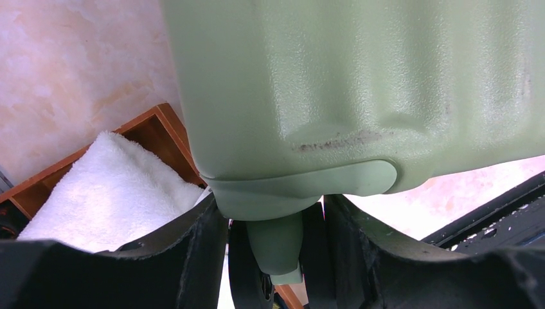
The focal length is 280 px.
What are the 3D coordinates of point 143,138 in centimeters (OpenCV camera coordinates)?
(-15.5, -1.8, 32.0)

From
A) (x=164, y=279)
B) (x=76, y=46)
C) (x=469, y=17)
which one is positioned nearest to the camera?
(x=164, y=279)

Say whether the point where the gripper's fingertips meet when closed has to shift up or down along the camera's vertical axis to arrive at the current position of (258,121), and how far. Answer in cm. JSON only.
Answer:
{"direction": "up", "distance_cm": 3.1}

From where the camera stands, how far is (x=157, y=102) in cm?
31.6

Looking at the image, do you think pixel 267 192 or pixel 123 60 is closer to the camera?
pixel 267 192

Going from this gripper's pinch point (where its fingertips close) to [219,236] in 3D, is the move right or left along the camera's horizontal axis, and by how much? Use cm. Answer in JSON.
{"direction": "left", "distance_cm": 2.2}

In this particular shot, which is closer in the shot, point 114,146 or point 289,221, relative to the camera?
point 289,221

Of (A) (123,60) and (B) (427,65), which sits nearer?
(B) (427,65)

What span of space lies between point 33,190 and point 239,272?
287mm

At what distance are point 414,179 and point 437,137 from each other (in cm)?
1.9

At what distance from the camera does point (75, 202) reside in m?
0.247

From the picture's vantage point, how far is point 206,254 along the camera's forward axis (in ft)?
0.291

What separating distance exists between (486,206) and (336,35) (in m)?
0.460

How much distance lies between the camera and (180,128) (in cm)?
31.1

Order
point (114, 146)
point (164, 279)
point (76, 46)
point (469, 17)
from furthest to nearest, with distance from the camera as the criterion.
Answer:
point (76, 46) > point (114, 146) > point (469, 17) > point (164, 279)

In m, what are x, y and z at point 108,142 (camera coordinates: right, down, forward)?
(-0.156, -0.011, 0.254)

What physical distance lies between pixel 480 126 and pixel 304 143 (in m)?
0.073

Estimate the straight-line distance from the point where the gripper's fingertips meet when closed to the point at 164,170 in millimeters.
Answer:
174

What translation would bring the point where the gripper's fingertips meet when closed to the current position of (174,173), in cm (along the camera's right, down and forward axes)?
(-10.6, 0.0, 13.6)

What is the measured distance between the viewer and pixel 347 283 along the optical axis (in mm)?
90

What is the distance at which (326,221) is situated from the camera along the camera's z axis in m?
0.123

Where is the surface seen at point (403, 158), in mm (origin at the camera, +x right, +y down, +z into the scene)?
(50, 2, 109)

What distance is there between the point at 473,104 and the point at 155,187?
0.240m

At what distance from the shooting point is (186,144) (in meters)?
0.293

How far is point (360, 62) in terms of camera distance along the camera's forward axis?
0.101 metres

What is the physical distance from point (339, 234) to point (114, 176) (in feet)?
0.733

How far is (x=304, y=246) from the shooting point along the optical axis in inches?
5.03
